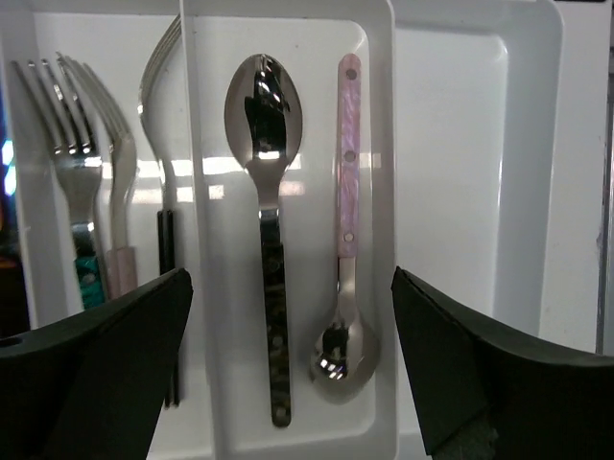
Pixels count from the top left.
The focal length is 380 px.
1. I'd like the distance from the camera to point (30, 335).
8.0 cm
2. I'd like the distance from the camera to the pink-handled spoon located at (346, 220).
22.7 cm
3. I'd like the distance from the camera to the dark-handled spoon located at (270, 240).
21.4 cm
4. I'd like the distance from the camera to point (321, 22).
21.4 cm
